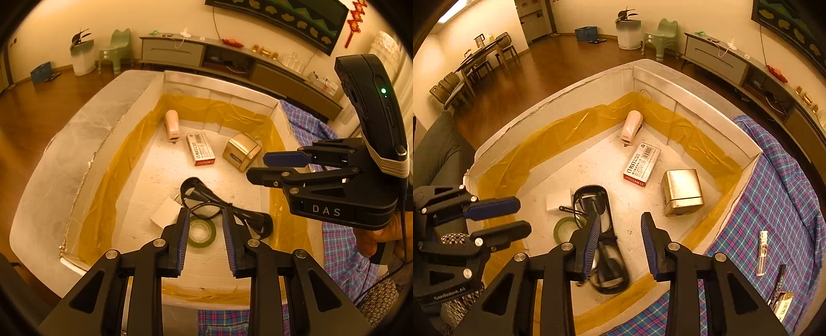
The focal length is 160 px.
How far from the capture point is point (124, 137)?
16.6 centimetres

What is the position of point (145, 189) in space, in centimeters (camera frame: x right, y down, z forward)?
(-9.2, 2.8, 23.9)

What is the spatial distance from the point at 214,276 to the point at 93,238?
0.158 meters

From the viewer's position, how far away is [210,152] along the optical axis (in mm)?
285

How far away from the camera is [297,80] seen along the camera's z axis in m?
1.164

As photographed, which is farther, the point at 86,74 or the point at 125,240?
the point at 86,74

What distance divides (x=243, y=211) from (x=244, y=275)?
15.7cm

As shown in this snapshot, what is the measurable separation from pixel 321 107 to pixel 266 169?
182.4 centimetres

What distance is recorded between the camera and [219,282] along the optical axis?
0.179m

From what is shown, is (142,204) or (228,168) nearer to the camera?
(142,204)

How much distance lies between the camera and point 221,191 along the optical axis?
262mm

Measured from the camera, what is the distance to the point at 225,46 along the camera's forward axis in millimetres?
1104

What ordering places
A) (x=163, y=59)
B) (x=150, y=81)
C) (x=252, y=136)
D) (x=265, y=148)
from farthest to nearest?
1. (x=163, y=59)
2. (x=150, y=81)
3. (x=252, y=136)
4. (x=265, y=148)

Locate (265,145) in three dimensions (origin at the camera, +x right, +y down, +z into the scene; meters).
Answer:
(0.121, -0.051, 0.293)

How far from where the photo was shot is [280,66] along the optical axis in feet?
3.685

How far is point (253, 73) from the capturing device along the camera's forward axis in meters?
1.218

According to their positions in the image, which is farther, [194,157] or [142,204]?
[194,157]

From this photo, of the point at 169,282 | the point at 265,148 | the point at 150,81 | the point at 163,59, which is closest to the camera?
the point at 169,282

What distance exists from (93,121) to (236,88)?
1.062 feet

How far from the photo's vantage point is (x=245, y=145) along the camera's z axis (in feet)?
0.878

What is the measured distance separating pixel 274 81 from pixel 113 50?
1.668 meters

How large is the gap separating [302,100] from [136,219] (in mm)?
1759

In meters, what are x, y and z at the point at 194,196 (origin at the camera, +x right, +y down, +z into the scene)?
(-0.014, 0.035, 0.218)
